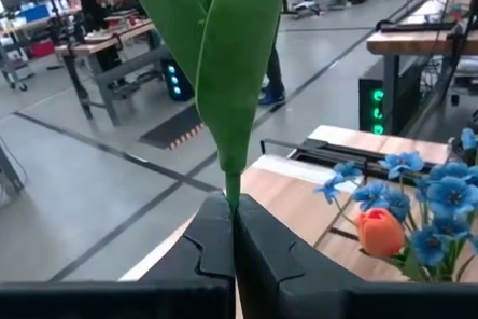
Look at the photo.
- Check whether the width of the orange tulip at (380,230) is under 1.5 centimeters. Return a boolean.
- False
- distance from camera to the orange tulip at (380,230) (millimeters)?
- The camera is 280 millimeters from the orange tulip at (380,230).
